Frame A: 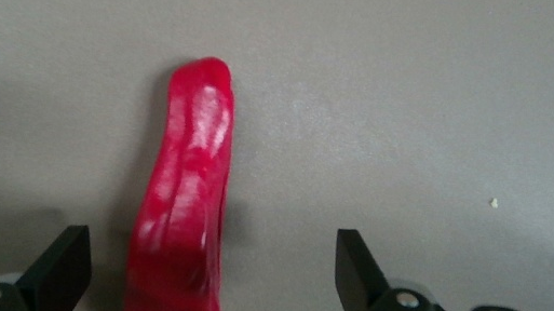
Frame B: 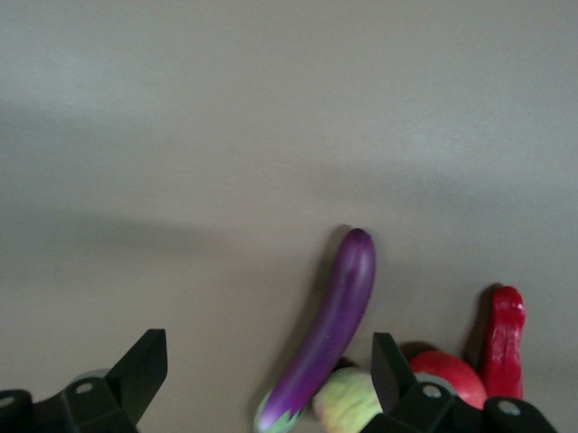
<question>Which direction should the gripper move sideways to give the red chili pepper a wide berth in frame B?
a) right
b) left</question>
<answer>b</answer>
